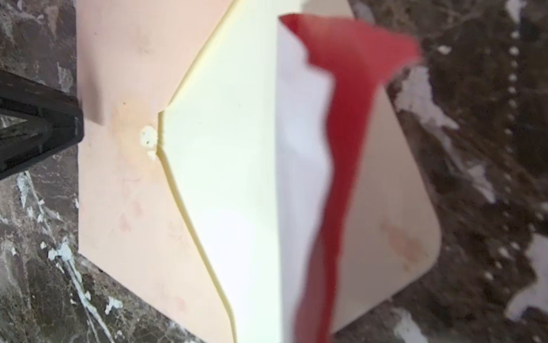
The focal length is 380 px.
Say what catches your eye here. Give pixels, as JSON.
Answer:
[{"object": "letter", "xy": [302, 157]}]

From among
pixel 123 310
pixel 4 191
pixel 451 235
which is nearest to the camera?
pixel 451 235

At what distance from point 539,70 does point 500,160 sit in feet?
0.072

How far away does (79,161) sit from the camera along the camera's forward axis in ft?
0.681

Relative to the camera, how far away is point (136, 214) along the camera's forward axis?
0.611 feet

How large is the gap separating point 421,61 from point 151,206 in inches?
5.17

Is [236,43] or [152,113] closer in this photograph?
[236,43]

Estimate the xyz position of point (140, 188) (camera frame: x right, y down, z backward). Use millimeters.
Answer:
(-60, 6, -180)

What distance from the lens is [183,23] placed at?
5.44 inches

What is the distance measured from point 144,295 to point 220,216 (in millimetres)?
76

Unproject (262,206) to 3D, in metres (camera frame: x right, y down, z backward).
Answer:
(-0.004, 0.011, -0.137)

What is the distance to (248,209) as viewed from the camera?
0.142 meters

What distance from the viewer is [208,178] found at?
15.1 cm

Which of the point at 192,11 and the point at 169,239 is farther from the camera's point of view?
the point at 169,239

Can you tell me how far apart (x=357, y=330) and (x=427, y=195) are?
51 millimetres

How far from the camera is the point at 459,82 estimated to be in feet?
0.300

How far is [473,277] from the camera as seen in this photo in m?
0.103

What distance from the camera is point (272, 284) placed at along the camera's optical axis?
0.146 meters
